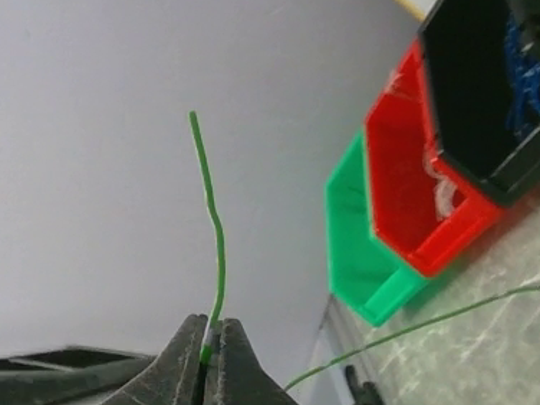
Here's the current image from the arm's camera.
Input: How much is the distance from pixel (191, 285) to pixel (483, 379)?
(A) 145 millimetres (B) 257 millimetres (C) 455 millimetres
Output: C
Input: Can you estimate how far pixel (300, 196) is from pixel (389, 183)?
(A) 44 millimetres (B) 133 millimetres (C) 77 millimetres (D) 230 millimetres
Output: D
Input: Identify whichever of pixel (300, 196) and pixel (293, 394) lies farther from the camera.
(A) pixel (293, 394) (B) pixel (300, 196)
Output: A
